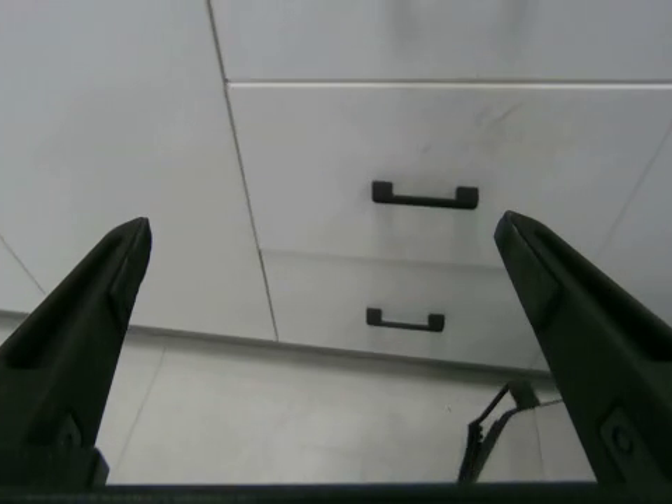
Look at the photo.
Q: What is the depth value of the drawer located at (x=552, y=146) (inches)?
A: Roughly 16.4 in from the viewpoint.
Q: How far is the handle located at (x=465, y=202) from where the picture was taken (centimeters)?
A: It's 45.4 cm away.
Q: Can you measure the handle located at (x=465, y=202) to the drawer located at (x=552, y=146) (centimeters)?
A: ~8.8 cm
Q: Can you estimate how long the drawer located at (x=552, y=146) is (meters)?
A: 0.378 m, roughly.
